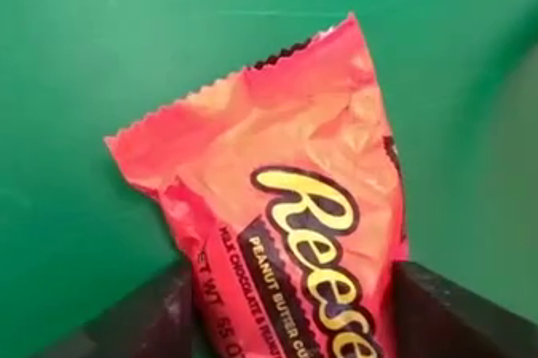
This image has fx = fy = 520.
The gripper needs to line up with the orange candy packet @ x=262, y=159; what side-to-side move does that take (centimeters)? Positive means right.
-0.7

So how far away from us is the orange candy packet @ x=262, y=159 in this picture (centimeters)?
9.3

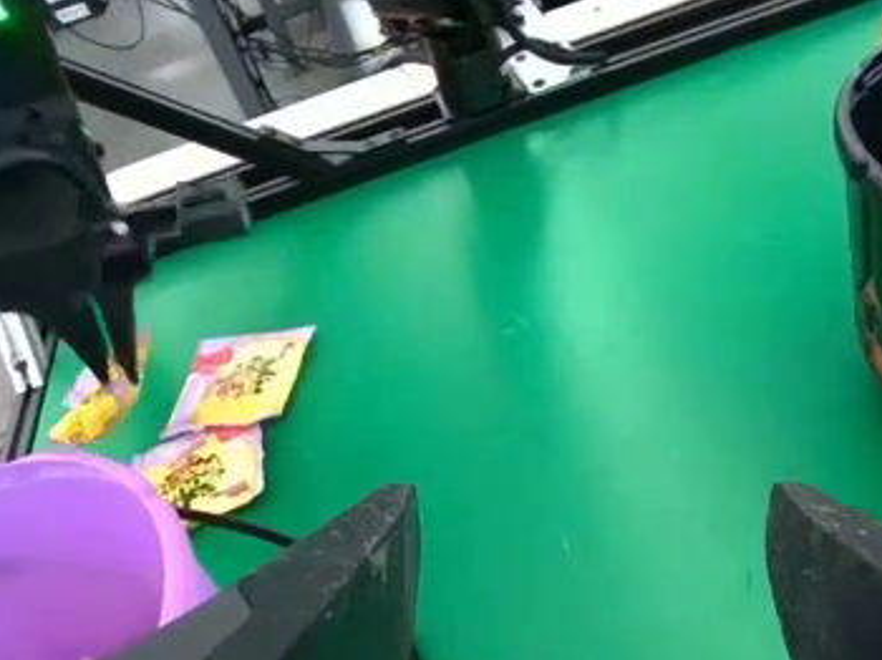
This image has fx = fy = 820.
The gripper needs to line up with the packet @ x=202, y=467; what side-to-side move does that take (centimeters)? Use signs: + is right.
-18.4

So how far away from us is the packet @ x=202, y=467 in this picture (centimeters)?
45.2

